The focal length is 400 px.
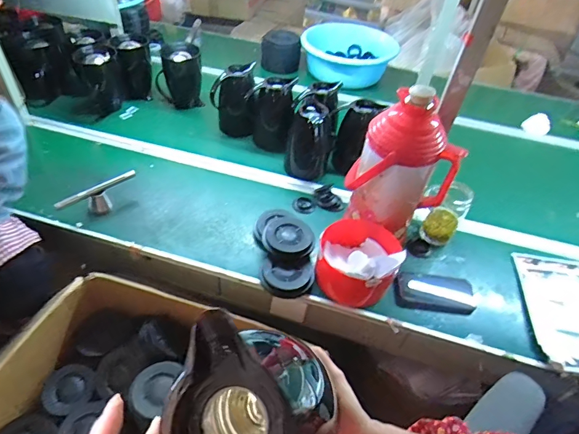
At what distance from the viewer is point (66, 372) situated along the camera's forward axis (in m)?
0.877

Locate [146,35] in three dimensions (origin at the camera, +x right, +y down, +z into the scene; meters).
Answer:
(-0.623, -0.792, 1.696)

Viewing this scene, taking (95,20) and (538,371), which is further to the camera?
(95,20)

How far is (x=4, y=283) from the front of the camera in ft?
3.349

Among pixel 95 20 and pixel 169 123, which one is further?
pixel 95 20

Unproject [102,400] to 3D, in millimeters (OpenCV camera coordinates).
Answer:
(-388, 380, 801)

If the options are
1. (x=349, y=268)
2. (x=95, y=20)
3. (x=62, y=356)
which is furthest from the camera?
(x=95, y=20)

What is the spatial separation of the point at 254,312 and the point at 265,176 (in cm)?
39.8

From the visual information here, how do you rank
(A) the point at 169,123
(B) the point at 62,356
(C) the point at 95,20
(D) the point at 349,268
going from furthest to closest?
(C) the point at 95,20
(A) the point at 169,123
(B) the point at 62,356
(D) the point at 349,268

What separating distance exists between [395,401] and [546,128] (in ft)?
3.603

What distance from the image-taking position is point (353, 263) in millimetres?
811

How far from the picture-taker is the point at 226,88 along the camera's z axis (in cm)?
121.6

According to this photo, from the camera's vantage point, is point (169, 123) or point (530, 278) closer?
point (530, 278)

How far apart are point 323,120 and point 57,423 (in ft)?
3.052

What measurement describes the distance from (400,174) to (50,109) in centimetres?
116.4

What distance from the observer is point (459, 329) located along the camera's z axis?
2.885 feet

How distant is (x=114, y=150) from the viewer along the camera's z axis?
4.089 feet

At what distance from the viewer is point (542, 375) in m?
0.839

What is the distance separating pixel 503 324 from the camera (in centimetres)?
90.0

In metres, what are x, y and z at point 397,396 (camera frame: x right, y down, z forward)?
(0.313, 0.525, 1.183)

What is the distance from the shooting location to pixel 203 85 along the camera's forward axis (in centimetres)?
140.1

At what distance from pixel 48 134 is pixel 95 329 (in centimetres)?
71.1

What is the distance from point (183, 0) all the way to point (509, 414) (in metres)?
2.417
